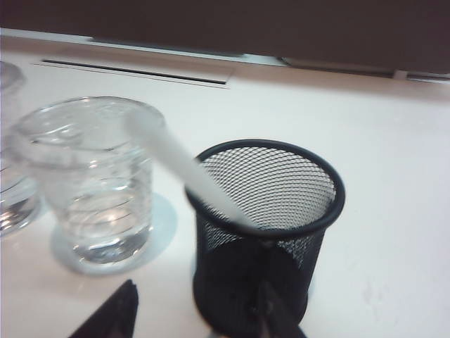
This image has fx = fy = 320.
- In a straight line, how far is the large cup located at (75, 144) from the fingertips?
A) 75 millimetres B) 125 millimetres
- B
